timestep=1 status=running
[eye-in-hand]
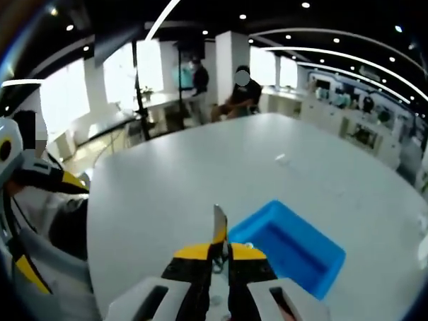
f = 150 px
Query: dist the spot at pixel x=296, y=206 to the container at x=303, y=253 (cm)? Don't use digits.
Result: Twelve centimetres
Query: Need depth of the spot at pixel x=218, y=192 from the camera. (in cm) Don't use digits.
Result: Thirty-five centimetres
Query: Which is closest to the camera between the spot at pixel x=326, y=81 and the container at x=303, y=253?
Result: The container at x=303, y=253
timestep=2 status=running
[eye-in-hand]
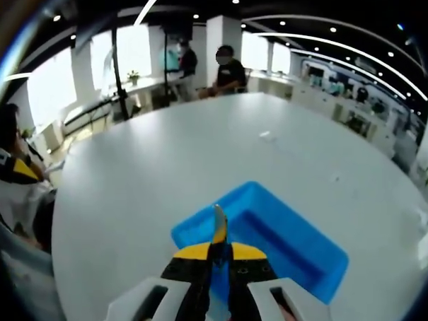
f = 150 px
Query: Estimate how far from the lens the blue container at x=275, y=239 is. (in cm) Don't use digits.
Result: Seventeen centimetres
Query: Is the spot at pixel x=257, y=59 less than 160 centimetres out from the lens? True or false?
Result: False
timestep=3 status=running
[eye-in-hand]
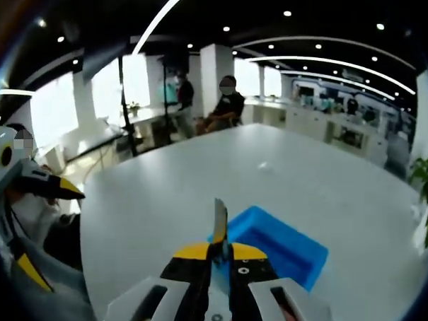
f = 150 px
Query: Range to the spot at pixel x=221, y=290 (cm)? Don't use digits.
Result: Seventeen centimetres
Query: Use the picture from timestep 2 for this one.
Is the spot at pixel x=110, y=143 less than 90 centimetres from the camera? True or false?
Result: True
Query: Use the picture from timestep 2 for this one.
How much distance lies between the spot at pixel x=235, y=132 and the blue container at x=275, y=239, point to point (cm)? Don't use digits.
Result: Thirty-two centimetres
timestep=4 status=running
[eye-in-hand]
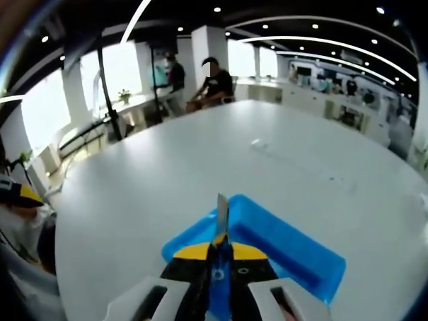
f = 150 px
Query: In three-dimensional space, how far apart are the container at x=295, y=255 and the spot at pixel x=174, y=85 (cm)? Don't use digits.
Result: Two hundred nineteen centimetres
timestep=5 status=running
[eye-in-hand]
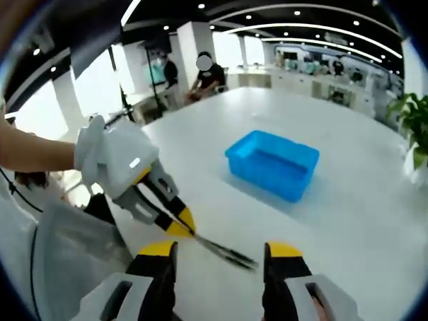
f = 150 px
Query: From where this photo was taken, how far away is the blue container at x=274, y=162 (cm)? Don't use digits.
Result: Thirty-three centimetres
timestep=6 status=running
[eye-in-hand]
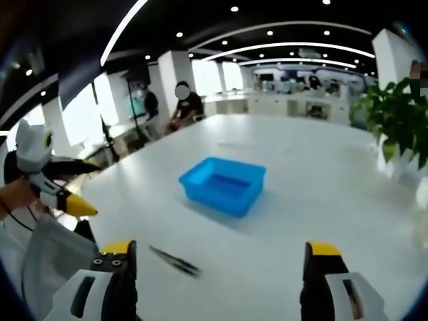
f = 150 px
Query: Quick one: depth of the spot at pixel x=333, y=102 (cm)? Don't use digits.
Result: One hundred sixty-six centimetres
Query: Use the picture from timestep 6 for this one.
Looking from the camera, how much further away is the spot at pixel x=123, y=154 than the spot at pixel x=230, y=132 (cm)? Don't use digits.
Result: One hundred fifty-six centimetres
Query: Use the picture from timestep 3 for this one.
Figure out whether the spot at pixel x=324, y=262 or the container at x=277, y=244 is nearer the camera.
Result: The spot at pixel x=324, y=262
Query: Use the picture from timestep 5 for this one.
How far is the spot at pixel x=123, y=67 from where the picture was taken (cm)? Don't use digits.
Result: Two hundred forty-eight centimetres
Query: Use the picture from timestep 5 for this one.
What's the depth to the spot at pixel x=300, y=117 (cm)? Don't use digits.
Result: Fifty-three centimetres
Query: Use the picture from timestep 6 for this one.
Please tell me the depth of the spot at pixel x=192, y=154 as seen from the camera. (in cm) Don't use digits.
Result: Fifty-nine centimetres
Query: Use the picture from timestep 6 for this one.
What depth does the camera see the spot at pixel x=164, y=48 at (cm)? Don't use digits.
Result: Two hundred sixty-one centimetres
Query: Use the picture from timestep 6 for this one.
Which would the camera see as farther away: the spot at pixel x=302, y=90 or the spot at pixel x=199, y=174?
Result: The spot at pixel x=302, y=90
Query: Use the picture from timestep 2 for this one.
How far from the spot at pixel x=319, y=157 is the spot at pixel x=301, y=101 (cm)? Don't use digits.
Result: Two hundred seven centimetres
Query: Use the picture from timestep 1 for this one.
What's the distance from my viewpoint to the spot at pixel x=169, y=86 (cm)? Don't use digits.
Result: Three hundred thirteen centimetres
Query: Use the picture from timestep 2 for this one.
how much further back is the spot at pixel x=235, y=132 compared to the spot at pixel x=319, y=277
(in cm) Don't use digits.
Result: Thirty-one centimetres
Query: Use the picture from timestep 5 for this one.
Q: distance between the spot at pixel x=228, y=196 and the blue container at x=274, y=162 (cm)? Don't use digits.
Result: Fourteen centimetres
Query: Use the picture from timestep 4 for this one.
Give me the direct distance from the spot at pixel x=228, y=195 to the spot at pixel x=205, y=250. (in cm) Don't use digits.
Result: Eighteen centimetres
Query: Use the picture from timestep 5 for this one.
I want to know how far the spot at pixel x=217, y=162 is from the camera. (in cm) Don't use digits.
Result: Thirty-seven centimetres
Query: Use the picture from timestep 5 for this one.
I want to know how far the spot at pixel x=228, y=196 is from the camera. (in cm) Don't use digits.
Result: Twenty-eight centimetres
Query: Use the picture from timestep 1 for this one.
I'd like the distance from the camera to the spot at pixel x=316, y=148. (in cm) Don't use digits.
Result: Fifty-four centimetres
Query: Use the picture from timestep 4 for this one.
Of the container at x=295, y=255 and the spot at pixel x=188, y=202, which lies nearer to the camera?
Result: The container at x=295, y=255
